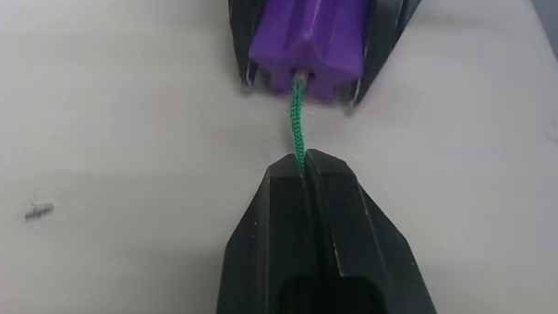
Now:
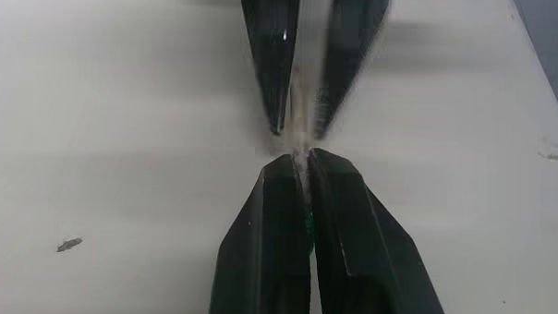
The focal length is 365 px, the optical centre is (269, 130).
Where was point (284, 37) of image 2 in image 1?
moved
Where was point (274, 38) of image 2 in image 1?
moved
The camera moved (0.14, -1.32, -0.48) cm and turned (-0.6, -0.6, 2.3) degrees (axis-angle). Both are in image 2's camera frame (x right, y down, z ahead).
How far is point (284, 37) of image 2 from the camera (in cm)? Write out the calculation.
Match in image 1: it moved, so can't triangulate
Depth by eye ≈ 10.8 cm
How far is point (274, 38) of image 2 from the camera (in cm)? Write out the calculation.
Match in image 1: it moved, so can't triangulate
Depth by eye ≈ 10.8 cm
